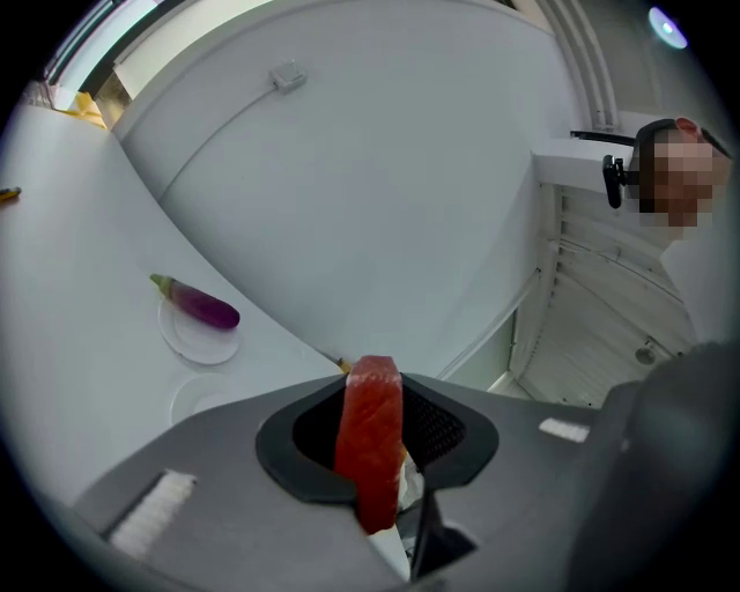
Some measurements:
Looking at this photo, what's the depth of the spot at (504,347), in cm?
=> about 239.9 cm
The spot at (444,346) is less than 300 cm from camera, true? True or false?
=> true
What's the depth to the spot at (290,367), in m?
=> about 0.380 m
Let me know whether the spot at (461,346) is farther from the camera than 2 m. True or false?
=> false
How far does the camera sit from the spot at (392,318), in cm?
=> about 83.1 cm
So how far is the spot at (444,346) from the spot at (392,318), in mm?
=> about 617 mm
